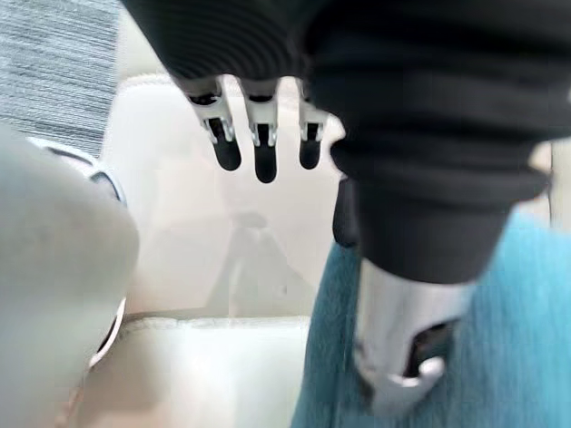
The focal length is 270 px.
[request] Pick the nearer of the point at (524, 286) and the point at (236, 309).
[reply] The point at (524, 286).
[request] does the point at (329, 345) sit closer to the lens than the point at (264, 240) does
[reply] yep
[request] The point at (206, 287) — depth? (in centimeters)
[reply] Looks like 19.8 centimeters.
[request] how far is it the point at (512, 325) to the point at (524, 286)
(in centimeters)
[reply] The distance is about 1.1 centimeters.
